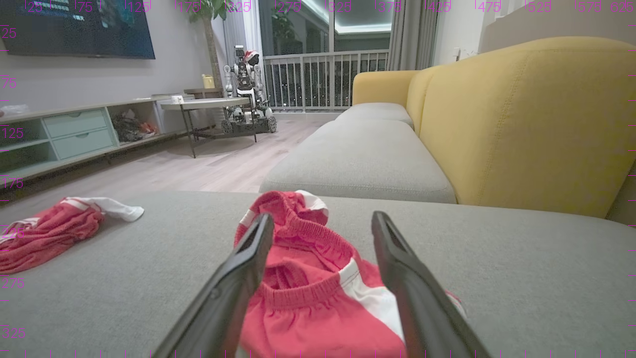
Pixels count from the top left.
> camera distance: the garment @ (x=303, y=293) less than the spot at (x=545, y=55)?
yes
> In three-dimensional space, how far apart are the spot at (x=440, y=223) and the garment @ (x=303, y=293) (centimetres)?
roughly 28 cm
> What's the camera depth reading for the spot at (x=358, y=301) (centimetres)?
roughly 21 cm
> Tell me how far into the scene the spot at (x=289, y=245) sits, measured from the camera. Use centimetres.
roughly 27 cm
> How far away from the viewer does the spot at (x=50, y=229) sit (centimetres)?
roughly 36 cm
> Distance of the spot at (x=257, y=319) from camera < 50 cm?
yes
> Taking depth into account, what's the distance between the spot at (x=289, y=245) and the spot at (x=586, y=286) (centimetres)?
roughly 34 cm
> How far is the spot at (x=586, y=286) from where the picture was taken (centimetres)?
roughly 26 cm
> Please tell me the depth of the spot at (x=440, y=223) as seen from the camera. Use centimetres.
roughly 39 cm
